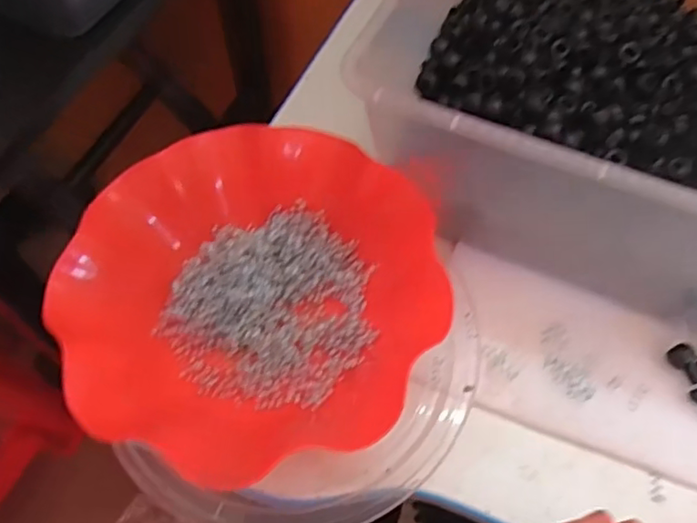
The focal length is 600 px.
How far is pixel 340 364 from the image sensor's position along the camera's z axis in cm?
38.2

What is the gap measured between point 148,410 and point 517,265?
0.849ft

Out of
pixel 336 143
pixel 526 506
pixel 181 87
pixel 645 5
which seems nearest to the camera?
pixel 526 506

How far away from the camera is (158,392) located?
364mm

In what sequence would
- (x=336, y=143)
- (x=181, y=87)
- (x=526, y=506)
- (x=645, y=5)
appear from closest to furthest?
(x=526, y=506) < (x=336, y=143) < (x=645, y=5) < (x=181, y=87)

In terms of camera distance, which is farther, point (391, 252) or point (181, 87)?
point (181, 87)

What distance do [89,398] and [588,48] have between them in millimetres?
397

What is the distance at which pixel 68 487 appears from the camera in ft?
3.26

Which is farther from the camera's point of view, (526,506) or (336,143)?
(336,143)

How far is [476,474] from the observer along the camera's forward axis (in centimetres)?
36.9

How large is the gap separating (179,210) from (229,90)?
0.29 m

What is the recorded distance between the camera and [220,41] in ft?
2.02

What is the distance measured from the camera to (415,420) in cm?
37.5

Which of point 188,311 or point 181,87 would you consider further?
point 181,87

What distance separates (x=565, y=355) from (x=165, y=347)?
260mm

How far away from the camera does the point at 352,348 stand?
386 mm

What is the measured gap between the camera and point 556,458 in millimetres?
369

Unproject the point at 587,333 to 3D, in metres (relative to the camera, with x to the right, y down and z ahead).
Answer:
(0.159, 0.048, 0.401)

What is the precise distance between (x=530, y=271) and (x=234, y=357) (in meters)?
0.21

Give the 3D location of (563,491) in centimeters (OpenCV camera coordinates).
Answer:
(13.0, 13.9, 36.3)

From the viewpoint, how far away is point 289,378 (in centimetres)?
37.9

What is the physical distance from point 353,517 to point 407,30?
0.33 meters

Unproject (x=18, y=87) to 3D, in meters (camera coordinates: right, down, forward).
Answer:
(-0.223, -0.118, 0.409)
